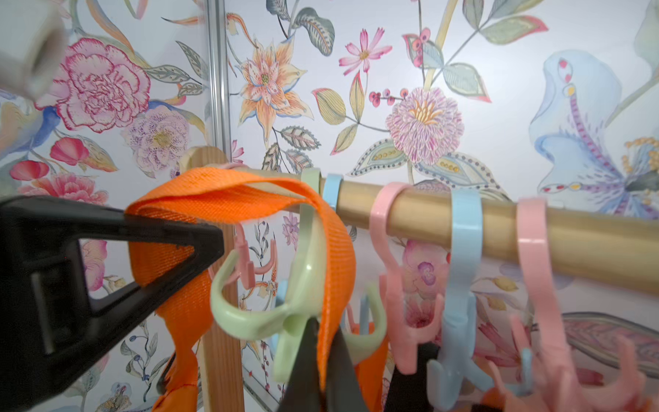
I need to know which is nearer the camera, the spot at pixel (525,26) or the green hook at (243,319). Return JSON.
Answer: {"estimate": "green hook at (243,319)"}
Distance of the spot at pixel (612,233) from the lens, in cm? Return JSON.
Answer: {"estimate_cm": 10.1}
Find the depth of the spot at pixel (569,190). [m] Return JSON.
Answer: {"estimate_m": 0.268}
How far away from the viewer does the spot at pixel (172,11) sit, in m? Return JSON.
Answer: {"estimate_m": 0.489}
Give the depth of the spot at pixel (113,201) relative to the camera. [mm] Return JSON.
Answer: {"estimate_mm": 463}
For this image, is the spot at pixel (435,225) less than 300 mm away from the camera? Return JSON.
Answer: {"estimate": true}
